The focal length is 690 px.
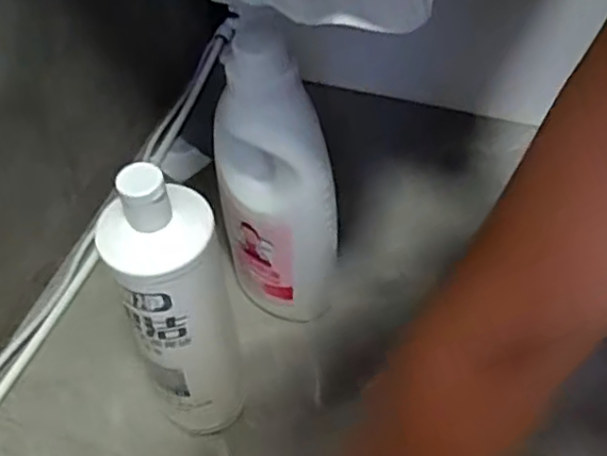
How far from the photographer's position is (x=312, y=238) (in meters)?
0.55

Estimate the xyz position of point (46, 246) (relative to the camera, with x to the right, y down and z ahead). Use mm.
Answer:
(-256, 19, 678)

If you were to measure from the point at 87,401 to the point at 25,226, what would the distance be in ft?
0.59

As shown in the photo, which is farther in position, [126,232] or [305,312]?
[305,312]

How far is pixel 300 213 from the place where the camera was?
20.65 inches

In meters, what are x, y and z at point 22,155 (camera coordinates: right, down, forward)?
(-0.258, -0.067, 0.628)

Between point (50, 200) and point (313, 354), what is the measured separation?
30.2cm

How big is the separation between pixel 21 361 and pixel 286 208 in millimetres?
291

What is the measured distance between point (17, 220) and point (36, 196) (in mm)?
34

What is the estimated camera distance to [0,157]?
59.7cm

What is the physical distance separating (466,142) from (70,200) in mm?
440

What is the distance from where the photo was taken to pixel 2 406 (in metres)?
0.59

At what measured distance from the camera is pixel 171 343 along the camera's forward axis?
0.46 metres

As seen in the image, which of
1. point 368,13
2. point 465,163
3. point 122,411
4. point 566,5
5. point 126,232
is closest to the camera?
point 368,13

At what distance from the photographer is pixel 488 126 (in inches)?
31.64

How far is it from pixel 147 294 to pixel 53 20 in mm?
376

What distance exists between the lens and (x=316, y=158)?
501 millimetres

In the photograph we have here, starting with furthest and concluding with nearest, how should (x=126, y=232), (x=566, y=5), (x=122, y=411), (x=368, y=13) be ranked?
(x=566, y=5) → (x=122, y=411) → (x=126, y=232) → (x=368, y=13)

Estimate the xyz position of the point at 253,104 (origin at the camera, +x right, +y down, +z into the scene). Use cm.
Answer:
(-3.4, -8.3, 47.1)

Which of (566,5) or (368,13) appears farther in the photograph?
(566,5)

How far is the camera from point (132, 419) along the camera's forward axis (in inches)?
23.05

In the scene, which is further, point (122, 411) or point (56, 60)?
point (56, 60)

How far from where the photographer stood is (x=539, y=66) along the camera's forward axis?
74.4 cm
